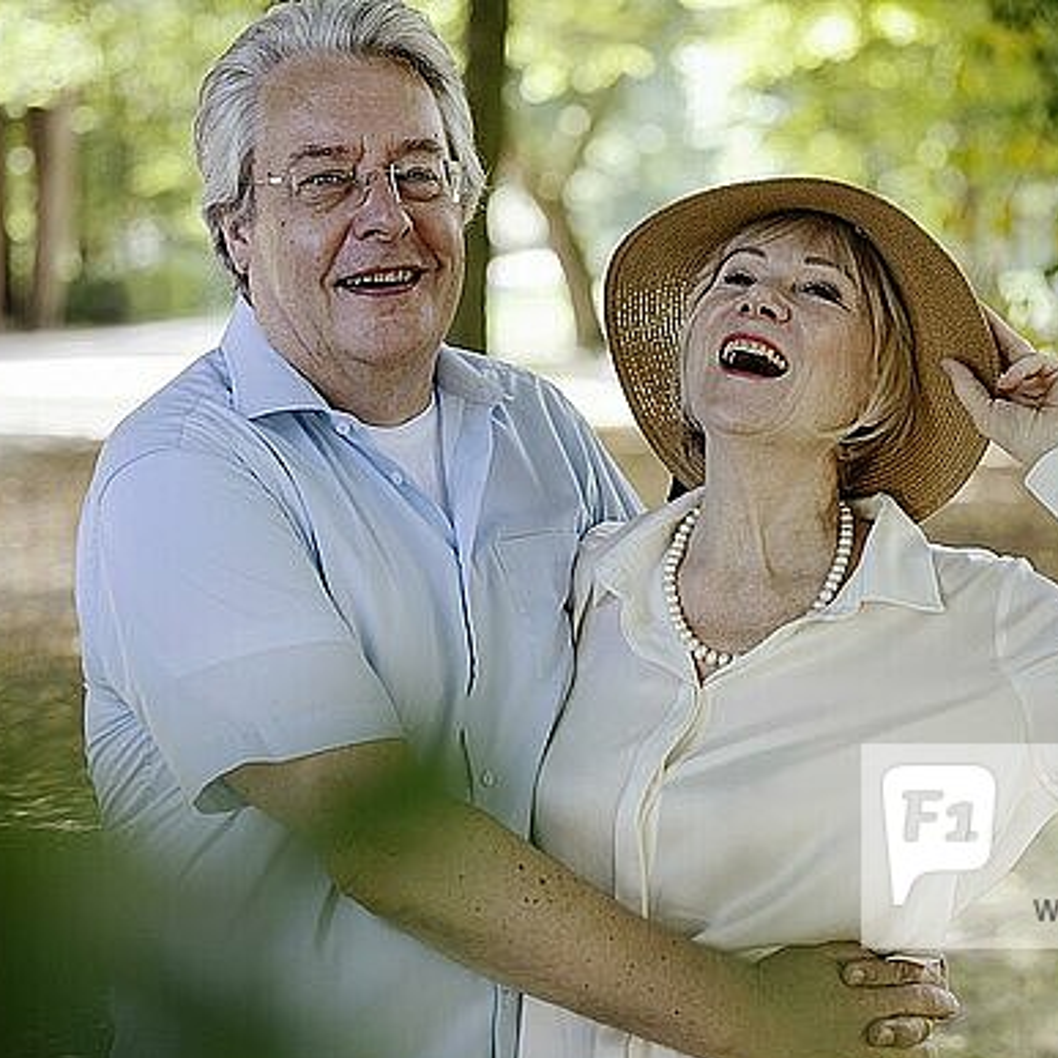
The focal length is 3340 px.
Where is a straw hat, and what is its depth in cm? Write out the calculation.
Location: (919, 288)
Edge pixels: (611, 261), (988, 381)
Apparent size = √((988 - 611)² + (381 - 261)²) = 396 px
Real size ≈ 31.7 cm
Depth = focal length × real size / apparent size = 3340 × 31.7 / 396 = 267.4 cm
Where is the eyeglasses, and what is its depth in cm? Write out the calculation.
Location: (348, 181)
Edge pixels: (258, 181), (460, 179)
Apparent size = √((460 - 258)² + (181 - 179)²) = 202 px
Real size ≈ 15.4 cm
Depth = focal length × real size / apparent size = 3340 × 15.4 / 202 = 254.6 cm
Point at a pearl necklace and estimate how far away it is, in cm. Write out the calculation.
Location: (679, 561)
Edge pixels: (668, 605), (851, 550)
Apparent size = √((851 - 668)² + (605 - 550)²) = 191 px
Real size ≈ 14.8 cm
Depth = focal length × real size / apparent size = 3340 × 14.8 / 191 = 258.8 cm
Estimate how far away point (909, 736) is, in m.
2.66
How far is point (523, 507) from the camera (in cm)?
261.3
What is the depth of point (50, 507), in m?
3.14
